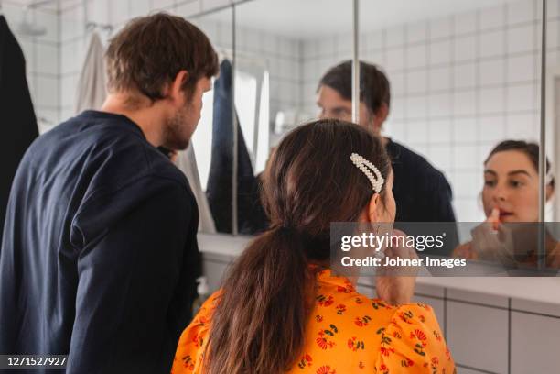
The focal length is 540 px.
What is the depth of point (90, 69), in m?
1.72
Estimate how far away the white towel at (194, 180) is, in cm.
138.2
